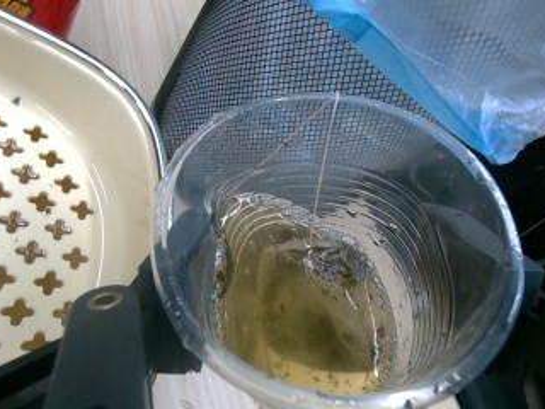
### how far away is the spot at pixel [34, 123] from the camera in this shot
0.139 m.

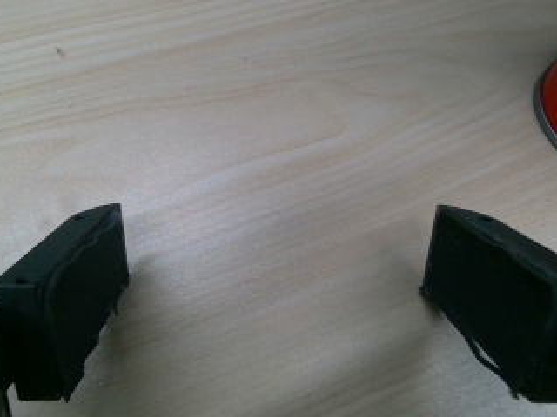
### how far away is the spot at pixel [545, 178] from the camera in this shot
0.127 m.

